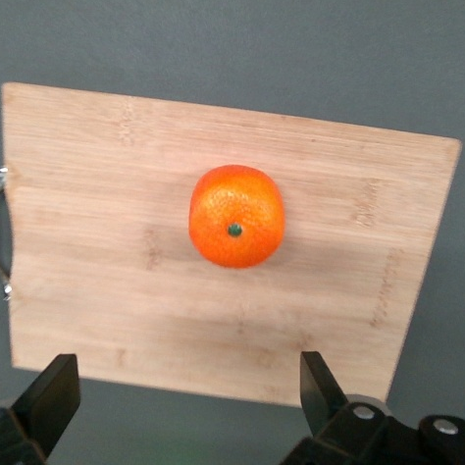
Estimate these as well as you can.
Q: which way should the gripper go, right or left, to give the orange at 236,205 more room?
A: left
Q: Toward the board at 115,287, does the orange at 236,205 need to move up or down in the image?
A: down
Q: Which side of the image would the board at 115,287 move toward on its way to the orange at 236,205, the left or the right?
A: right
